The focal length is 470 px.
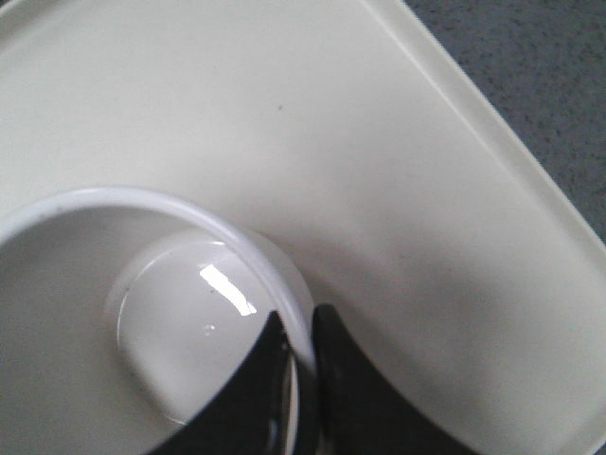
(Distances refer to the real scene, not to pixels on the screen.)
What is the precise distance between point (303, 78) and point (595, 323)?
17.7 centimetres

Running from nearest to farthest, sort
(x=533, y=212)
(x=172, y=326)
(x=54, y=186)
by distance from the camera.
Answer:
(x=172, y=326), (x=54, y=186), (x=533, y=212)

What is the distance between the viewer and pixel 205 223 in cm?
10.5

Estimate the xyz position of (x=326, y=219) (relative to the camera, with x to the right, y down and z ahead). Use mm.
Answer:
(12, 1, 209)

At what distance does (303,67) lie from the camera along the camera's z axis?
0.21 meters

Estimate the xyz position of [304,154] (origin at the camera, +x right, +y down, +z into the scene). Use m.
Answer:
(0.002, -0.028, 0.210)

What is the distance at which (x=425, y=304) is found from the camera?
211 mm

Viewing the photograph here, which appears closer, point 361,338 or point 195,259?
point 195,259

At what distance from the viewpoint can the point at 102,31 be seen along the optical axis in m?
0.20

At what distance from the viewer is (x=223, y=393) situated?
7.7 cm

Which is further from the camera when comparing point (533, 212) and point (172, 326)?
point (533, 212)

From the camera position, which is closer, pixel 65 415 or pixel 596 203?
pixel 65 415

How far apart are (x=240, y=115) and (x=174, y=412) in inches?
4.84

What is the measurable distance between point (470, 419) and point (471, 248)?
0.249 ft

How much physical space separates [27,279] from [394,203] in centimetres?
14.7

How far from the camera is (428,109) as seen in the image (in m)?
0.22

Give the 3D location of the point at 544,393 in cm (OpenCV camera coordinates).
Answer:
(11.2, 8.1, 21.5)

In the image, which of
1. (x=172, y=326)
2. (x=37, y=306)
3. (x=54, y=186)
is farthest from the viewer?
(x=54, y=186)

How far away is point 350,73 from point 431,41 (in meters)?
0.04

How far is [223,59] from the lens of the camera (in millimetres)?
209

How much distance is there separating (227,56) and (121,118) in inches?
2.12

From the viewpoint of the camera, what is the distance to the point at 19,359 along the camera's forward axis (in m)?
0.13

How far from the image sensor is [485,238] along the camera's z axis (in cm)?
21.7
